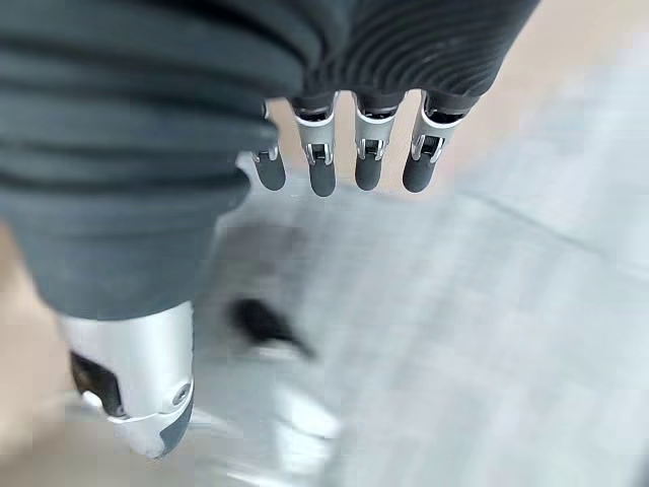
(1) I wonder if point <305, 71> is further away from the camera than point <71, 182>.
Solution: Yes
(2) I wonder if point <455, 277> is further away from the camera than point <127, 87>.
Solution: Yes
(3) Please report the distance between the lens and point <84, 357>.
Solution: It's 61 mm away.
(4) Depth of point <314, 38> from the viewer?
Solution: Estimated at 57 mm.
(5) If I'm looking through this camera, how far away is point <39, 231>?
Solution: 45 mm from the camera.
